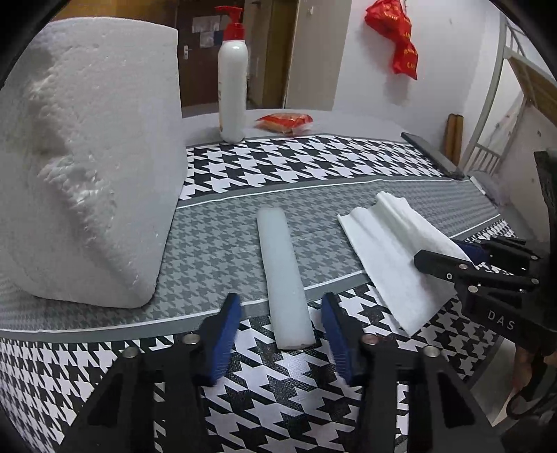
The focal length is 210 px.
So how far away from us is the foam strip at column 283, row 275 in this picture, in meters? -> 0.14
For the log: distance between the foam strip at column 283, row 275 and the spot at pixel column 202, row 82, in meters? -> 3.79
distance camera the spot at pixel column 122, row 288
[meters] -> 0.09
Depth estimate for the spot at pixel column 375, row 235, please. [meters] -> 0.17
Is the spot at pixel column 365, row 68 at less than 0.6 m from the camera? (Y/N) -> N
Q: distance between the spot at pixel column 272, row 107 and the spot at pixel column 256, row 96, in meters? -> 0.46
